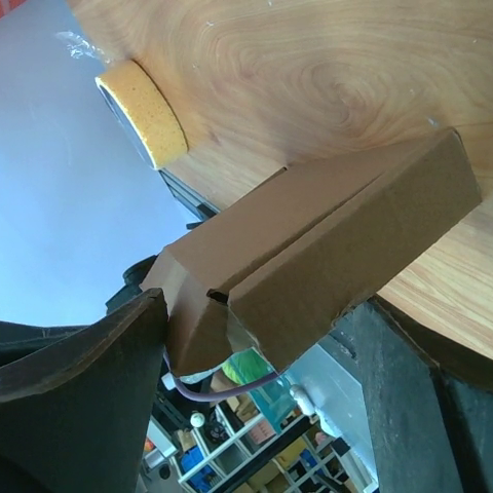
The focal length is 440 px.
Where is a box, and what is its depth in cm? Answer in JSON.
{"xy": [277, 266], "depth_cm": 11.6}
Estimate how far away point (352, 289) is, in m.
0.125
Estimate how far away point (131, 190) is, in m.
0.739
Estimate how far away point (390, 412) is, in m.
0.097
